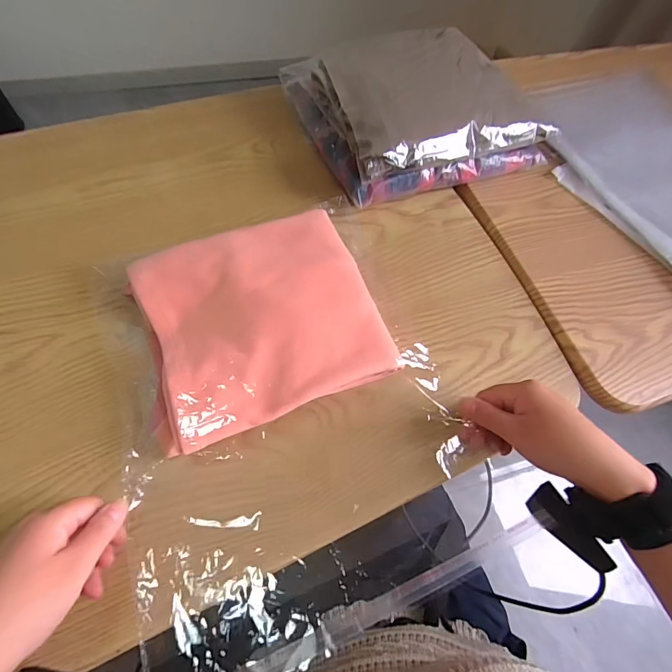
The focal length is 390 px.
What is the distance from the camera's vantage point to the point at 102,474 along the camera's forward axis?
13.08 inches

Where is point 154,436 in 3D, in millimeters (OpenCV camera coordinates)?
(-159, 88, 344)

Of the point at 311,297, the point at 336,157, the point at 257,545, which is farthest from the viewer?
the point at 336,157

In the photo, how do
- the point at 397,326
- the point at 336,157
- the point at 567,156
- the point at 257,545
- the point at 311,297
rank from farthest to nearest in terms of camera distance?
the point at 567,156
the point at 336,157
the point at 397,326
the point at 311,297
the point at 257,545

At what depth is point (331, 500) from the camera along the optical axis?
34.3cm

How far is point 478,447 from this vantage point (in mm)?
357

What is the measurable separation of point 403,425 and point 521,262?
0.256 m

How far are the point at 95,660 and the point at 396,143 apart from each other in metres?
0.523

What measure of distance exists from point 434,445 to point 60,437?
330mm

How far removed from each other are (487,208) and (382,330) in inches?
10.14

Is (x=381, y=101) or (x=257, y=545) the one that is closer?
(x=257, y=545)

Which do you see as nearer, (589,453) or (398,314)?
(589,453)

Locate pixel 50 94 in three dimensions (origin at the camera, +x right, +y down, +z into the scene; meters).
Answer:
(-1.256, -1.064, 1.728)

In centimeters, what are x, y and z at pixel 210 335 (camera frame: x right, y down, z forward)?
(-11.5, -0.1, 36.1)

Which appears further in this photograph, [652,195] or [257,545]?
[652,195]

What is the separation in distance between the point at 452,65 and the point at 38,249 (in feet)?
1.836

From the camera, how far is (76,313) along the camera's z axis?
39.9cm

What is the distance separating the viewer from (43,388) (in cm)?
35.7

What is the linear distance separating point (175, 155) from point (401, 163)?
299 millimetres

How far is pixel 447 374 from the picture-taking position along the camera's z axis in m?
0.402

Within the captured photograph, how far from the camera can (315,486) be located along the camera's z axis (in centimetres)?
34.5

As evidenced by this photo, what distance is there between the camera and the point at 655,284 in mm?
473

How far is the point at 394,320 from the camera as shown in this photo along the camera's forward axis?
41.8 cm
